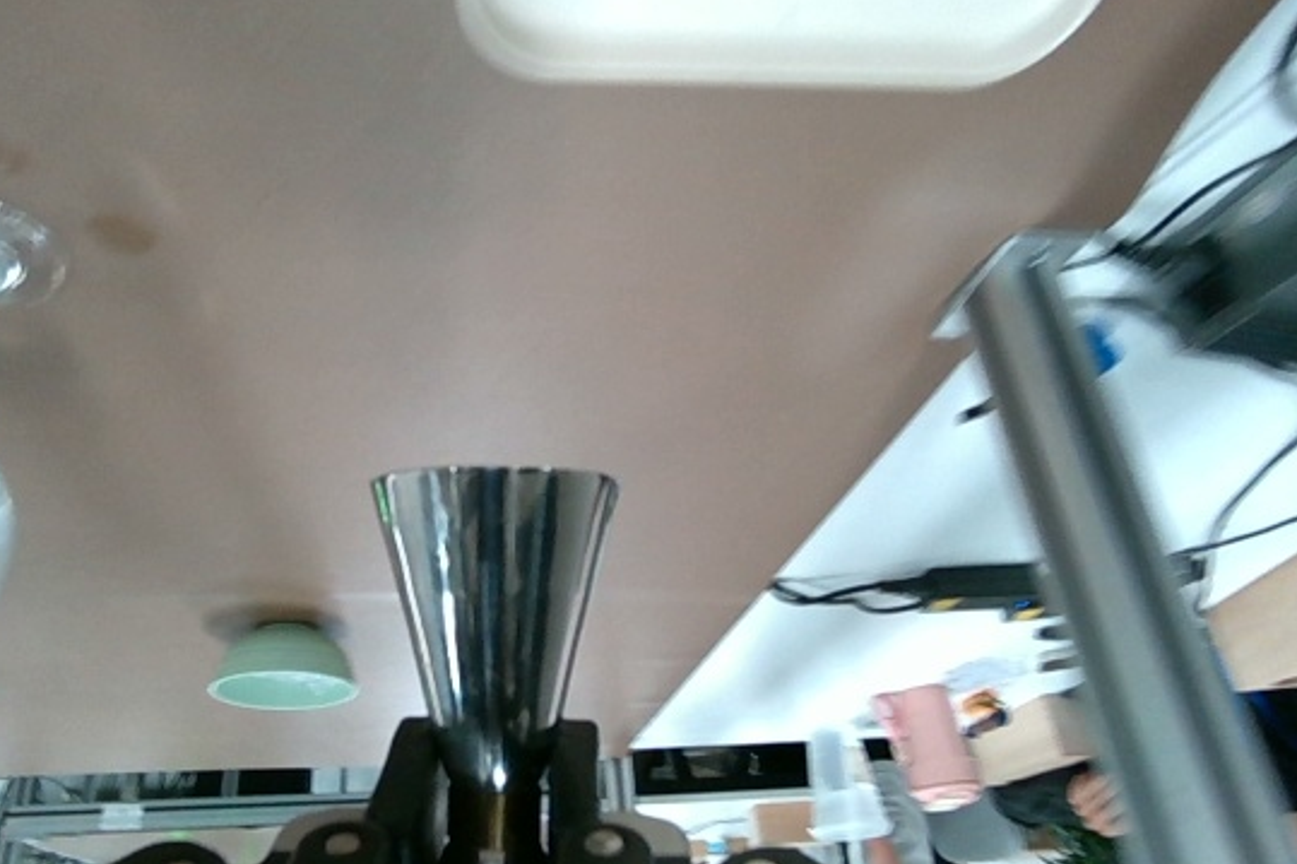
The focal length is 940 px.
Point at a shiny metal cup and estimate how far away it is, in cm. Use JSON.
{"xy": [494, 545], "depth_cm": 14.6}
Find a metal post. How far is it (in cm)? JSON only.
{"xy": [1211, 838], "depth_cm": 33.4}
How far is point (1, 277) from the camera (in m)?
0.42
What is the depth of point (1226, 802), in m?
0.34
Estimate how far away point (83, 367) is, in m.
0.50
